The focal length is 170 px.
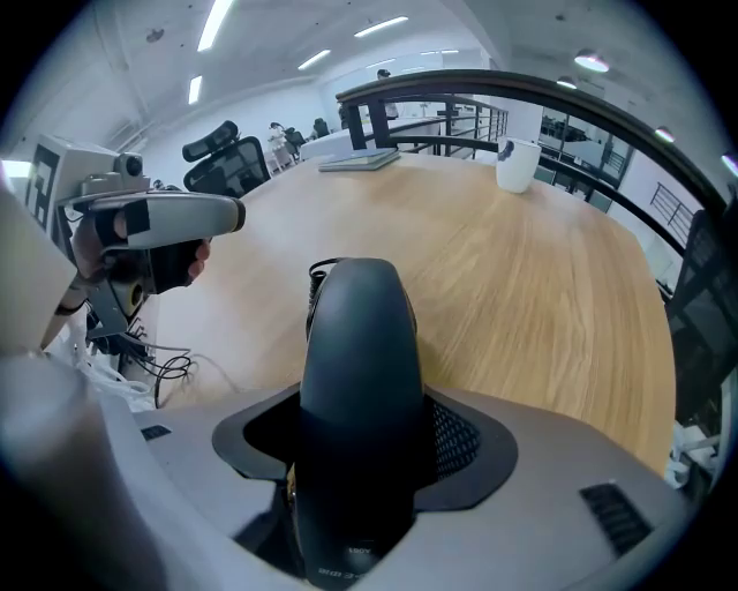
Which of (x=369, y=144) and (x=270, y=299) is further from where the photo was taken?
(x=369, y=144)

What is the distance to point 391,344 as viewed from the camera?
0.08 meters

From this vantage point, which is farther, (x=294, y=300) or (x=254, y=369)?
(x=294, y=300)

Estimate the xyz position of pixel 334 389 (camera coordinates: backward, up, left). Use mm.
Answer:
(-74, -43, 15)

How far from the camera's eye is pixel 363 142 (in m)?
0.66

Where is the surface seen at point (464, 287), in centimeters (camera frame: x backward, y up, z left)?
(-15.1, 0.7, -9.1)

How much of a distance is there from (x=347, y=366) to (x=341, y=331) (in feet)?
0.05

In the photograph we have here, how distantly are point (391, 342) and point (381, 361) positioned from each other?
0.44 inches

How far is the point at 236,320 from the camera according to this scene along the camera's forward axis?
18.3 centimetres

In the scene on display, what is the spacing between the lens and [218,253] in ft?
1.00

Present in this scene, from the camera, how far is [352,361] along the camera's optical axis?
7.6 centimetres

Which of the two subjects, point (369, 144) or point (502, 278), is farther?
point (369, 144)

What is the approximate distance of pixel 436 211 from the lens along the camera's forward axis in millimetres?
229

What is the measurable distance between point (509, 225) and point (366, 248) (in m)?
0.20

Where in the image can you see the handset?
[359,369]

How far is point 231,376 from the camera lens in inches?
5.60

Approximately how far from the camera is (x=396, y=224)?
0.23 meters

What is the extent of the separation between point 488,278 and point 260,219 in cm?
44.6
